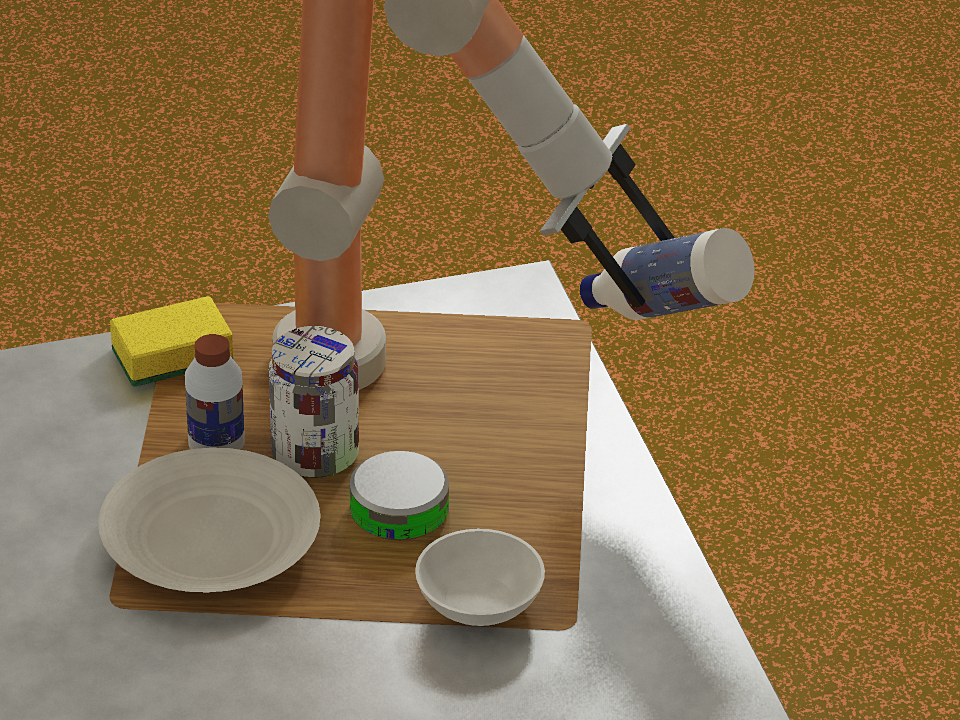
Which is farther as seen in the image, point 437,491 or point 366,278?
point 366,278

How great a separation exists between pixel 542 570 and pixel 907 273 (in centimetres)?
151.6

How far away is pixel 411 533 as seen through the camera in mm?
2765

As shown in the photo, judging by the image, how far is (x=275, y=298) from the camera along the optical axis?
13.255ft

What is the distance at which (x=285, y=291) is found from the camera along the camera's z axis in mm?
4052

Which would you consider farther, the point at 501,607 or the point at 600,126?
the point at 600,126

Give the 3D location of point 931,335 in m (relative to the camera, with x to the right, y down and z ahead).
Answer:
(0.554, -0.030, 3.999)

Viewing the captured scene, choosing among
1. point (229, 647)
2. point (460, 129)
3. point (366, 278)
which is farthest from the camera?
point (460, 129)

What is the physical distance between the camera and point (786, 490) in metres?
3.763

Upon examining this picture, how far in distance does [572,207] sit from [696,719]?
44.1 cm

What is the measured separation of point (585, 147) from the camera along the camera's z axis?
270.9 centimetres

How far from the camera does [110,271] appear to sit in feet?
13.385

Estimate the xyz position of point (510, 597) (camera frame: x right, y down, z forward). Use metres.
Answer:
(0.025, 0.198, 2.712)

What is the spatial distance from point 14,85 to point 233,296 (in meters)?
0.571

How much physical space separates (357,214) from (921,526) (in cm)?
113.1

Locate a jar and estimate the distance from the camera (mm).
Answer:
(314, 401), 2776 mm

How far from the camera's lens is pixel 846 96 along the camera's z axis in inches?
173.94

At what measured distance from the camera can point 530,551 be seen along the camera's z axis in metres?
2.713
